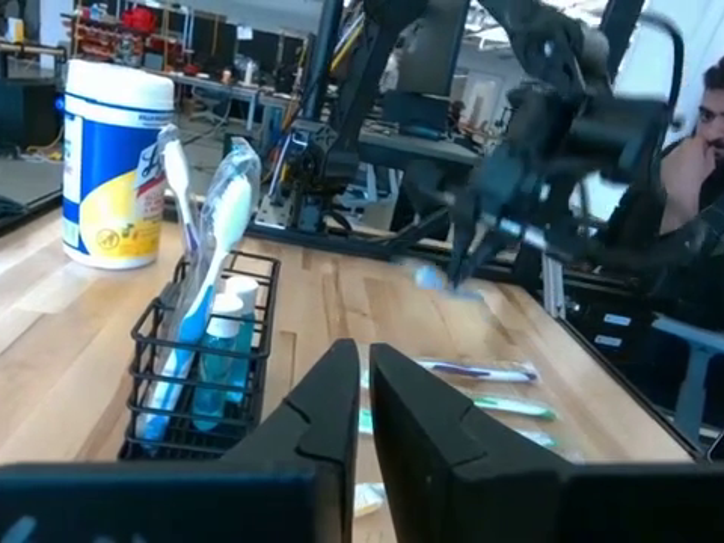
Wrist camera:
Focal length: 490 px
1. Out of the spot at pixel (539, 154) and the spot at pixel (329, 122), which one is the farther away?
the spot at pixel (329, 122)
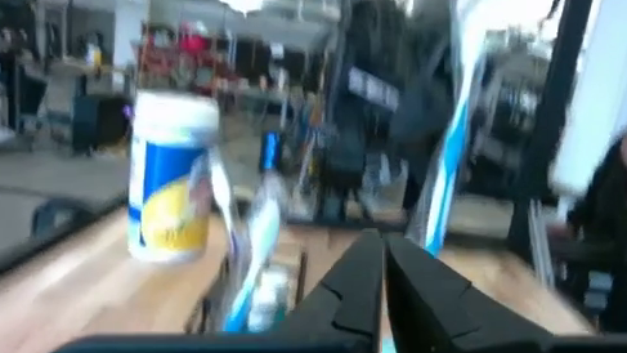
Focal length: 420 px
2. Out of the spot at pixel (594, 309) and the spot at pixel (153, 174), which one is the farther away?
the spot at pixel (594, 309)
